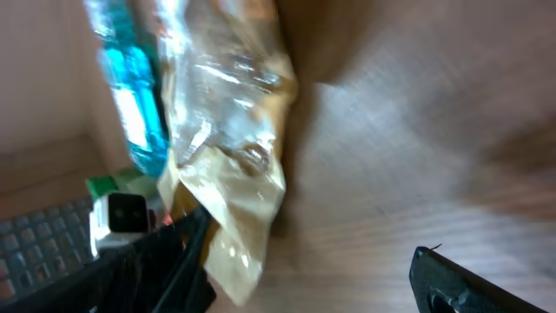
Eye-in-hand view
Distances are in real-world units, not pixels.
The direct distance between point column 536, row 165 and point column 71, row 241 works out to 64.0 centimeters.
In this image, the depth of point column 190, row 45 is roughly 15.8 centimeters.
Point column 536, row 165 is at a depth of 8.0 centimeters.
